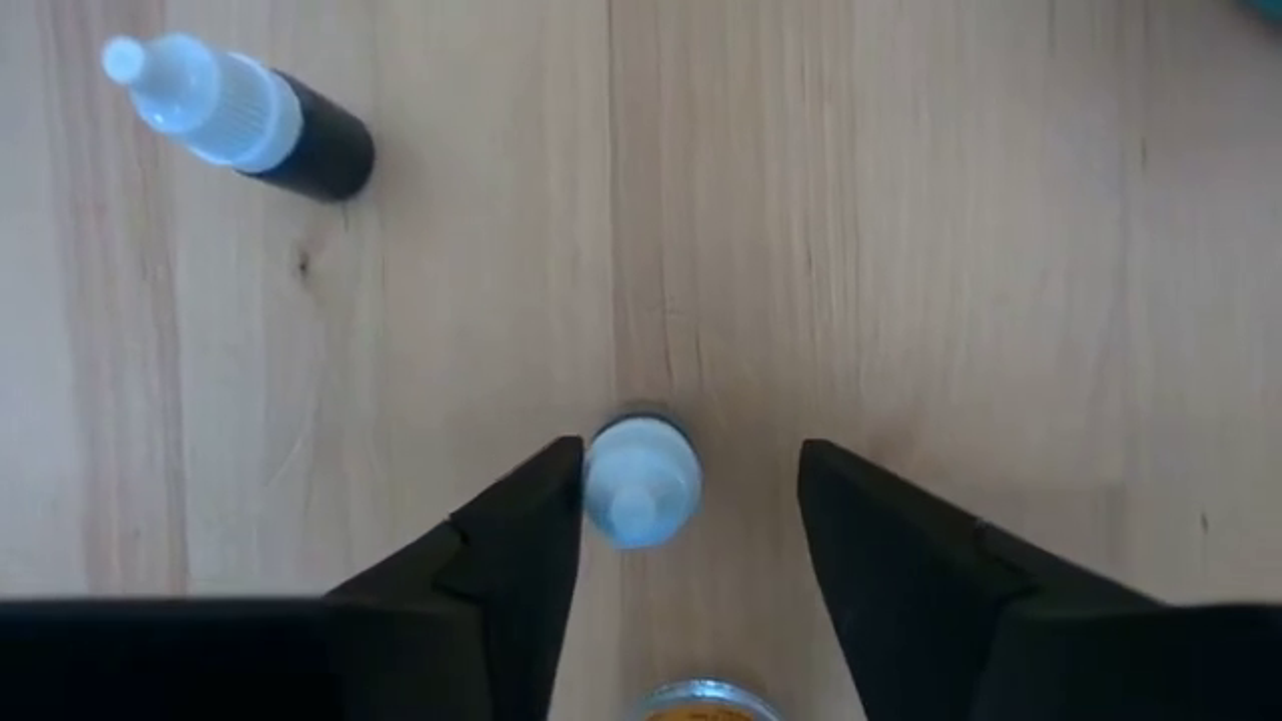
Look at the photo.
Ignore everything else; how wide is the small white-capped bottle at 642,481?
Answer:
0.018 meters.
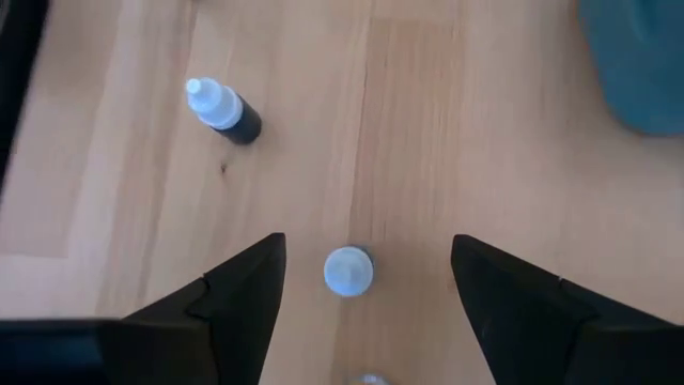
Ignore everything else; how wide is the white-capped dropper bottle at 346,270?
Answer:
0.018 meters.
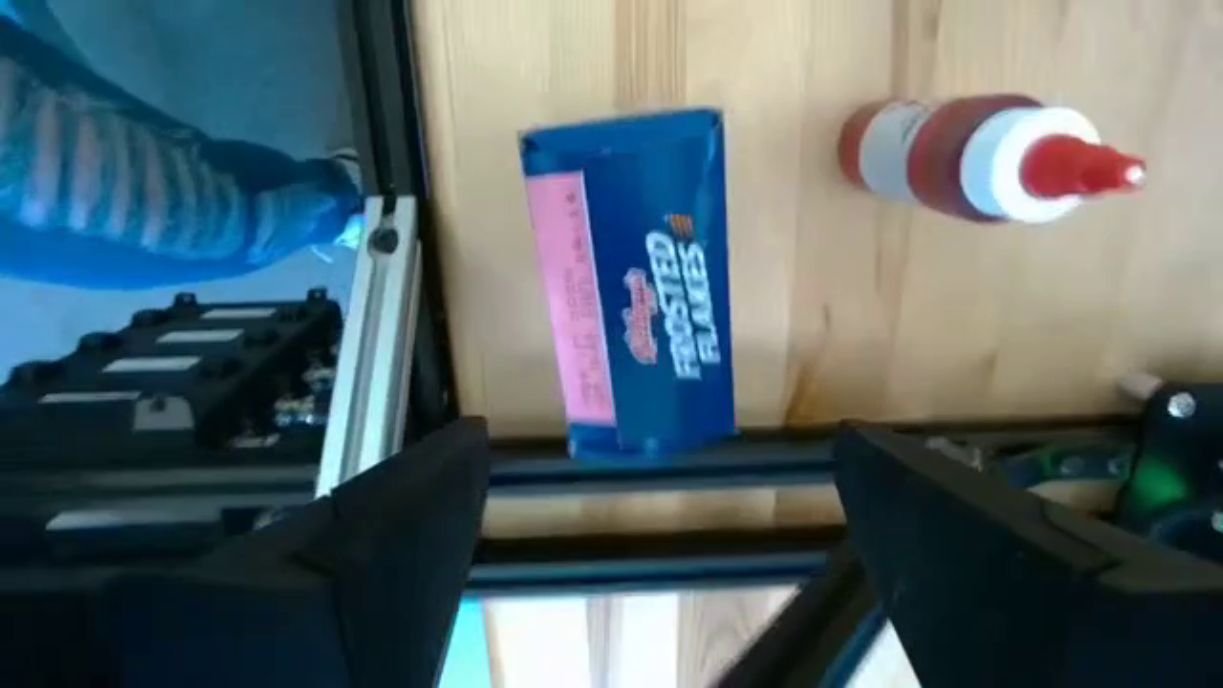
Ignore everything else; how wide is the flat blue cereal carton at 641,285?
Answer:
0.037 meters.
